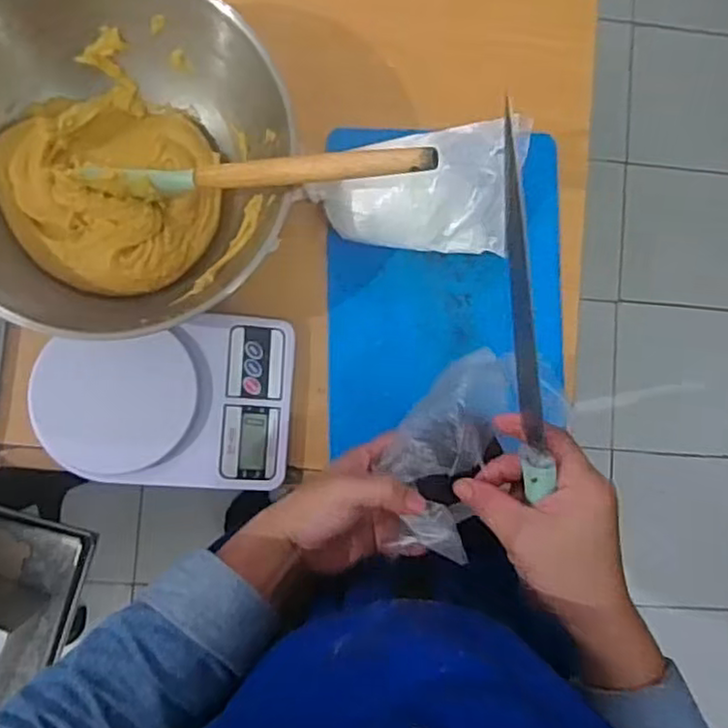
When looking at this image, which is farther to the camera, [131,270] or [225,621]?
[131,270]

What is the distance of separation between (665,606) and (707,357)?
593mm

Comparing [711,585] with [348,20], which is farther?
[711,585]

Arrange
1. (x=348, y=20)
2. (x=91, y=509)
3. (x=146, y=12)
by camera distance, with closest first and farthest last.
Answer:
(x=146, y=12), (x=348, y=20), (x=91, y=509)

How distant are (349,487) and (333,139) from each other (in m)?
0.32

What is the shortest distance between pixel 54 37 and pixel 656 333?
1158mm

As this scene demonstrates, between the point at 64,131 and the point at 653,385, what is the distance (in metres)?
1.16

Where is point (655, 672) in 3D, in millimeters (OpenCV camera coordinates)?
(154, 163, 358)

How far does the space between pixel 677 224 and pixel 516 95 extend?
1038mm

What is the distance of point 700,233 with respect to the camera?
1.46 metres

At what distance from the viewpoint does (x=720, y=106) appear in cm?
142.6

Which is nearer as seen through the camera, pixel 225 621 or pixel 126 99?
pixel 225 621

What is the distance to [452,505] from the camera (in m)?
0.42

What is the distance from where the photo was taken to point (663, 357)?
1.33m

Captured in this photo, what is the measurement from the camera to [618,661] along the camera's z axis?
0.36 metres

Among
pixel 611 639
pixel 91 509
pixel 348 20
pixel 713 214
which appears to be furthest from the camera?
pixel 713 214

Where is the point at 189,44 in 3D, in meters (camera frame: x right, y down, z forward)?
(-0.137, -0.251, 0.532)

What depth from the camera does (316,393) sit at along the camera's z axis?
574 mm

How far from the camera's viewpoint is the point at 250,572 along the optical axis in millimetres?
429

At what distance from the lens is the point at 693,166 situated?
4.719ft

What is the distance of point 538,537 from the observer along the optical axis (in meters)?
0.37

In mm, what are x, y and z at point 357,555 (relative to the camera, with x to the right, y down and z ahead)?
(-4, 127, 452)

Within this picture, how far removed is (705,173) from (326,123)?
1.16 metres
